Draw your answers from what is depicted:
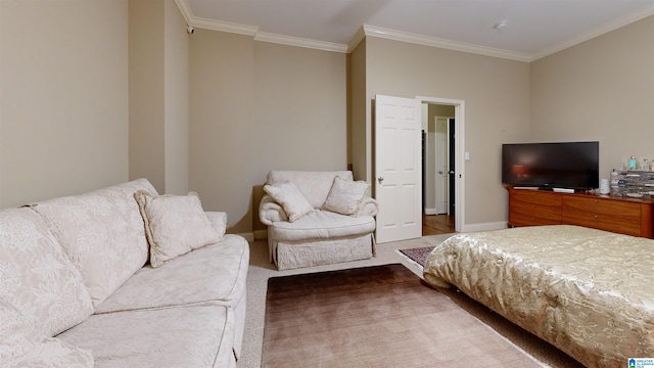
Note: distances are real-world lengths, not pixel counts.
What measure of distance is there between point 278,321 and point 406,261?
1.62 meters

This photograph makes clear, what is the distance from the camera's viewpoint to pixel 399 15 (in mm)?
3102

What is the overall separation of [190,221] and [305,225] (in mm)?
1101

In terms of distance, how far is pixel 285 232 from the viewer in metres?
2.51

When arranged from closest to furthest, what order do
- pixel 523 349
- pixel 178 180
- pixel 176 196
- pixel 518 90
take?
pixel 523 349 → pixel 176 196 → pixel 178 180 → pixel 518 90

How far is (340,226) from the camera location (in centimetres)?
266

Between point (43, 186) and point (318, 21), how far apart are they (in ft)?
10.1

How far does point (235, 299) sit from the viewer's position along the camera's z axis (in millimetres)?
1222

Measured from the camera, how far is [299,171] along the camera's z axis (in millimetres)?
3623

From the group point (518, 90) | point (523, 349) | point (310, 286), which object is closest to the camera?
point (523, 349)

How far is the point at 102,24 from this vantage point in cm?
199

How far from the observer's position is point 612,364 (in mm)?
1106

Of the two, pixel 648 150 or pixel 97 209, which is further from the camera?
pixel 648 150

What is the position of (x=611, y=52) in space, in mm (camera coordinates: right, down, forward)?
(3638, -1679, 3303)

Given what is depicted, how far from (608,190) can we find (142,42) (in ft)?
18.1

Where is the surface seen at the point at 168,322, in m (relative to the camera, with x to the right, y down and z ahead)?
(-0.60, 0.53, 0.98)

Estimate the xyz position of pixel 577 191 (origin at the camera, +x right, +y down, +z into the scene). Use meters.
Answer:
(3.38, 0.10, 3.48)

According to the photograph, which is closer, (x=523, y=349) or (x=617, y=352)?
(x=617, y=352)

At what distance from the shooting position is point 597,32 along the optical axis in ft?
11.2

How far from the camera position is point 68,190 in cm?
168

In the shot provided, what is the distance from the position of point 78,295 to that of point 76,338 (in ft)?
0.53

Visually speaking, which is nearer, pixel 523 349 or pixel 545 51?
pixel 523 349

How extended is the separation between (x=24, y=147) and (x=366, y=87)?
3.16 metres
